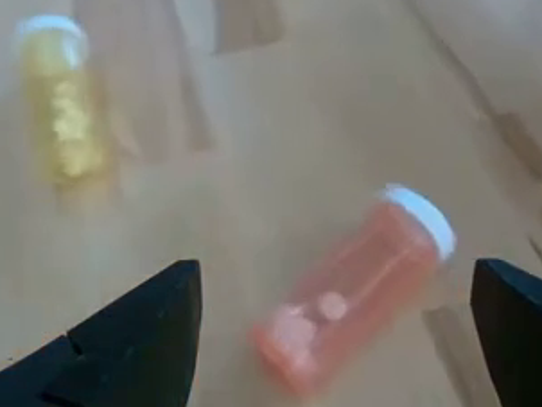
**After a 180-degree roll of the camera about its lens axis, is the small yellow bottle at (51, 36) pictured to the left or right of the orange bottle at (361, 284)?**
Right

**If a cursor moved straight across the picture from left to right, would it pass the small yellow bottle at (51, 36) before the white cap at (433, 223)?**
Yes

